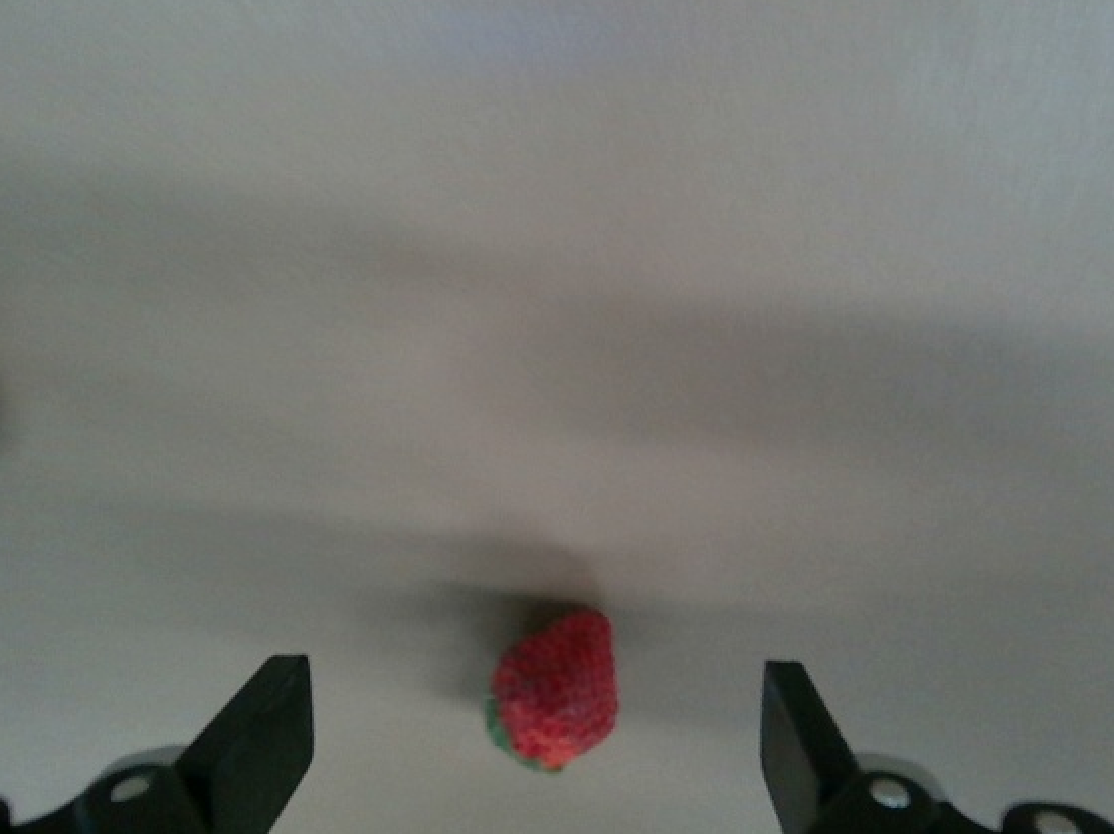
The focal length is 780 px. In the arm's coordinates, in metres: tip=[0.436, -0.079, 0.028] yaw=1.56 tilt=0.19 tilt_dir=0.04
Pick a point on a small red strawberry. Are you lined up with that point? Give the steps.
Small red strawberry: at (553, 702)
Going straight down, the gripper lands at: (551, 575)
Offset right in the picture ≈ 0.000 m
Offset up in the picture ≈ -0.022 m
Picture right, in the arm's axes = (cos(yaw), sin(yaw)) = (cos(1.56), sin(1.56)) = (0.011, 1.000)
Picture up, in the arm's axes = (-sin(yaw), cos(yaw)) = (-1.000, 0.011)
Move = offset right × picture right + offset up × picture up = 0.000 × (0.011, 1.000) + (-0.022) × (-1.000, 0.011) = (0.022, 0.000) m
Goal = tip + move = (0.436, -0.079) + (0.022, 0.000) = (0.458, -0.079) m
Length of the move = √(0.022² + 0.000²) = 0.022 m
Lined up (within 0.02 m)? 0.022 ≥ 0.02, so no
